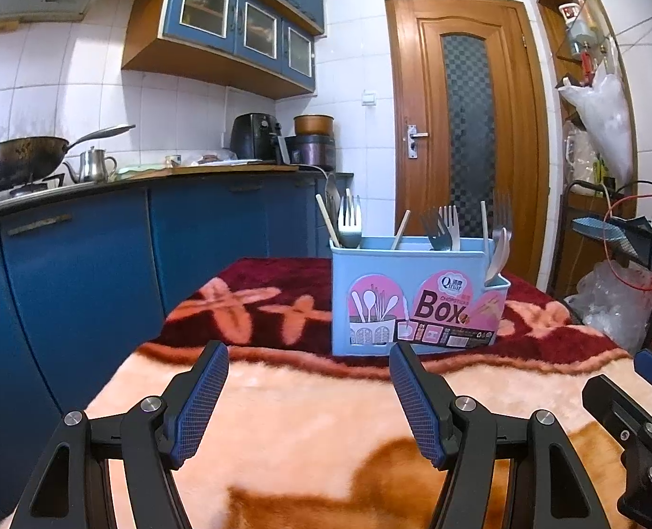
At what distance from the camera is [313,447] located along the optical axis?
0.538 ft

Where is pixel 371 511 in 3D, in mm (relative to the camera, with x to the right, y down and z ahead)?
(27, 136, 116)

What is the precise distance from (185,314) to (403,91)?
4.891 feet

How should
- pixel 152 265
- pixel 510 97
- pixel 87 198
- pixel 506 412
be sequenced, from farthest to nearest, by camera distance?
pixel 510 97 → pixel 152 265 → pixel 87 198 → pixel 506 412

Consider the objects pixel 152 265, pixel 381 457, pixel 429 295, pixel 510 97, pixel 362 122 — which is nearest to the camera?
pixel 381 457

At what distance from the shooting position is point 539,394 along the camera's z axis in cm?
18.7

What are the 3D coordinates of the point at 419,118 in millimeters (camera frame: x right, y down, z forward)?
(490, -751, 1319)

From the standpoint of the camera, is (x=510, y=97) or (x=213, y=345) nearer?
(x=213, y=345)

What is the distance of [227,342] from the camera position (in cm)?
29.4

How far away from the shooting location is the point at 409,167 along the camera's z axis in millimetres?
1415

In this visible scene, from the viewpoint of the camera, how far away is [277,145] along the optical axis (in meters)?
1.24

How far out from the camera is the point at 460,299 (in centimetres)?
25.8

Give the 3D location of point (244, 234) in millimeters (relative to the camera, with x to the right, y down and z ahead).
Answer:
(-270, -99, 937)

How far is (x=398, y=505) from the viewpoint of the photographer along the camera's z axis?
11.8 cm

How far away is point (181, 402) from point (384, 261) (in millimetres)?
203

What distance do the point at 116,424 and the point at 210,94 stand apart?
5.205ft

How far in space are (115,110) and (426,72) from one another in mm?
1477

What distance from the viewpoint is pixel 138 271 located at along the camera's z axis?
599mm

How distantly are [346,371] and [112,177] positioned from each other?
110.2 centimetres

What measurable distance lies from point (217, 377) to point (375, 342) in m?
0.20

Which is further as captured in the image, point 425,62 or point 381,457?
point 425,62

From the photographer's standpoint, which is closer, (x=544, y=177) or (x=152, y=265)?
(x=152, y=265)

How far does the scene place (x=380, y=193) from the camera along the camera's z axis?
161.1cm
